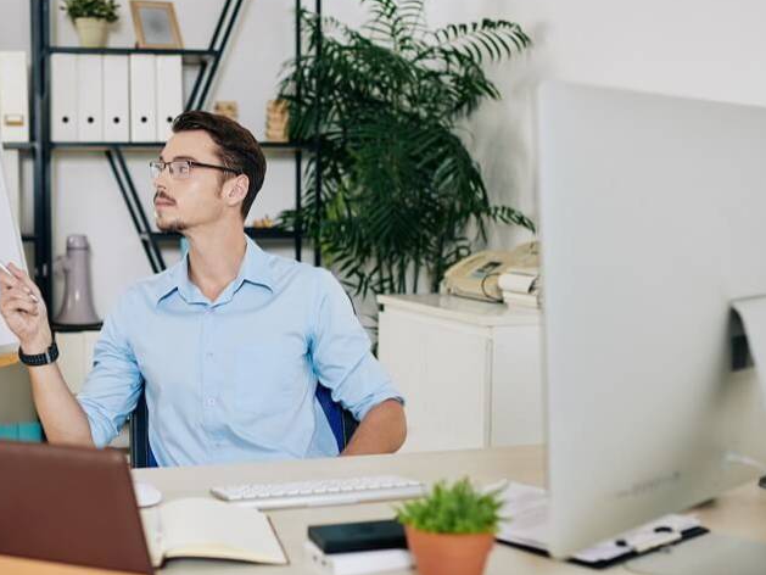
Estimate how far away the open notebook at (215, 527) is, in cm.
116.4
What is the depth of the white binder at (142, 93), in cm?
392.2
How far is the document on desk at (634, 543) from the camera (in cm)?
121.1
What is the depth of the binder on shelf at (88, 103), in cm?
389.6
